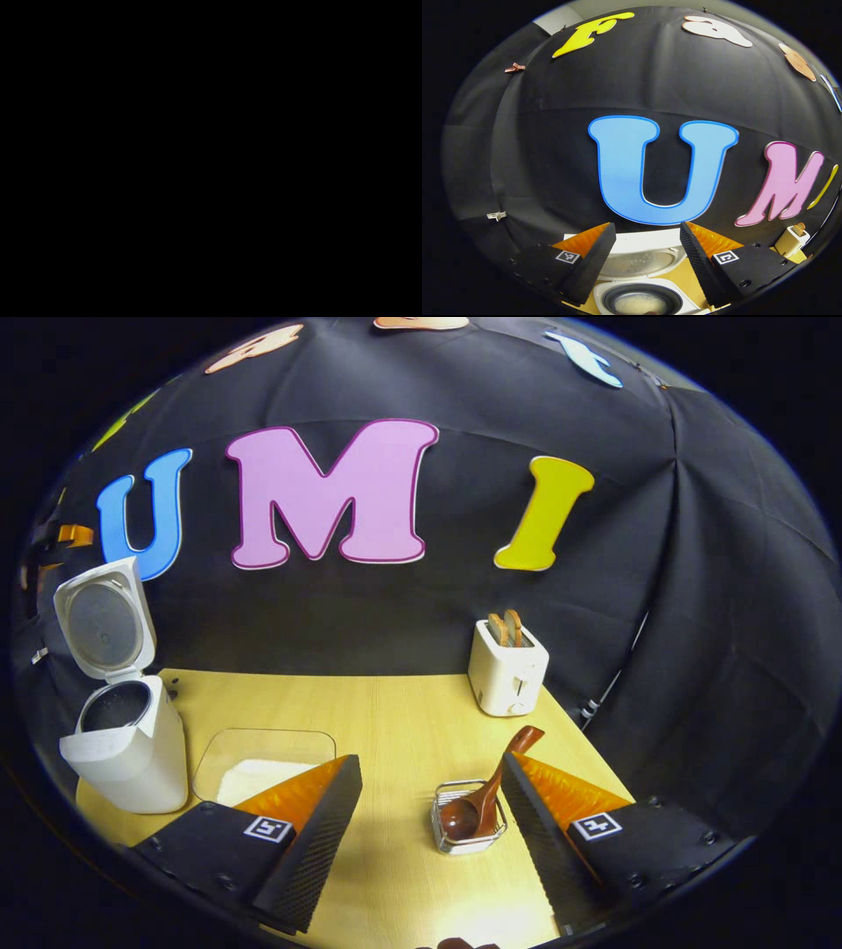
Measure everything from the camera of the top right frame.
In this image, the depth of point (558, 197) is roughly 417 millimetres.
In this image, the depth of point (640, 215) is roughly 341 millimetres.
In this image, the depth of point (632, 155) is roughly 310 millimetres.
